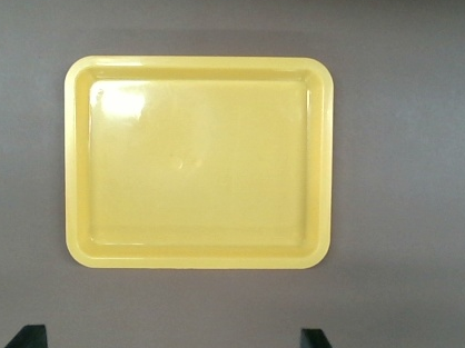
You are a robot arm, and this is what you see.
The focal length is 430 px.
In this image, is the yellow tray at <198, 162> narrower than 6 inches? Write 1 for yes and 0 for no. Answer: 0
